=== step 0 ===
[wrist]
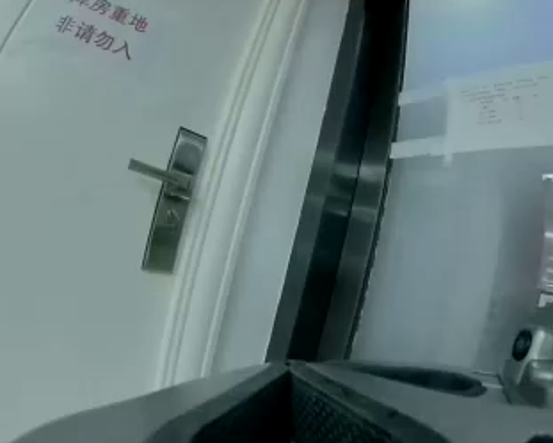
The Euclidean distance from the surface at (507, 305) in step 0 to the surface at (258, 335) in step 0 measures 0.643m.
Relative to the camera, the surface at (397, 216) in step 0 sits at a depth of 0.725m.
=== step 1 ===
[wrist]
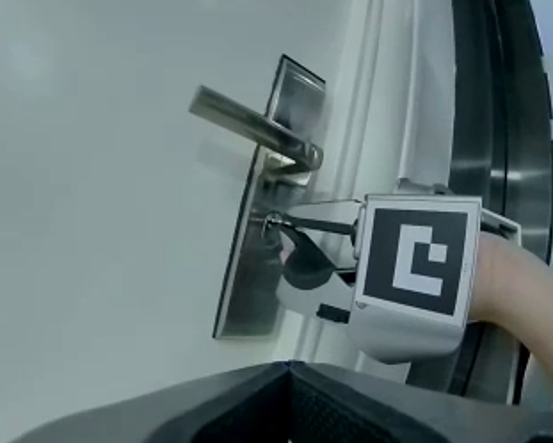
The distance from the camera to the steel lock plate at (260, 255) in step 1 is 0.285m.
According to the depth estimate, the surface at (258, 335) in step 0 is 0.714m from the camera.
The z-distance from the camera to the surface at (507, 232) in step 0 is 0.531m.
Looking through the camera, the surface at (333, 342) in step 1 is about 0.300m away.
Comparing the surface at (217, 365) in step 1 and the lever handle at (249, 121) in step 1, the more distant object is the surface at (217, 365) in step 1.
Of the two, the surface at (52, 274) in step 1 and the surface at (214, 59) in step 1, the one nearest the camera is the surface at (52, 274) in step 1.
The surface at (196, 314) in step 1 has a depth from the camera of 0.253m.
